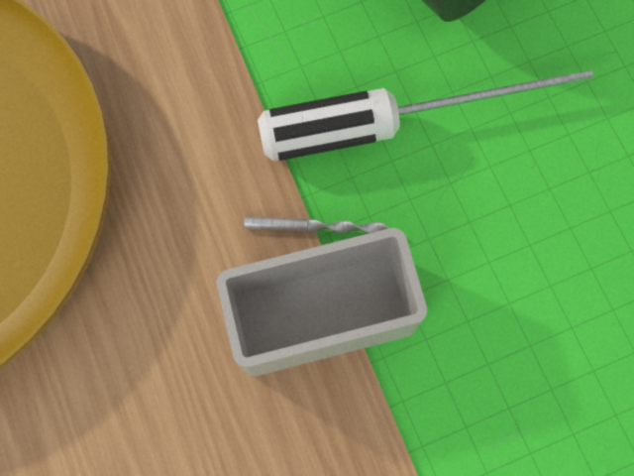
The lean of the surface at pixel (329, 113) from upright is 82 degrees.
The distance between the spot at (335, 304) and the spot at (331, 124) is 67 millimeters.
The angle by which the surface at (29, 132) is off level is 0 degrees.
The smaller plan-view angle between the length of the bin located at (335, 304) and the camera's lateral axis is 14 degrees.
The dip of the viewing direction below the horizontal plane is 75 degrees.
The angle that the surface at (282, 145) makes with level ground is 53 degrees.
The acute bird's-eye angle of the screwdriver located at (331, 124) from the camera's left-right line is 11 degrees.
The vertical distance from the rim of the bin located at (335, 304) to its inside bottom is 30 millimeters.
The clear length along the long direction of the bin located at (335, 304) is 60 millimeters.
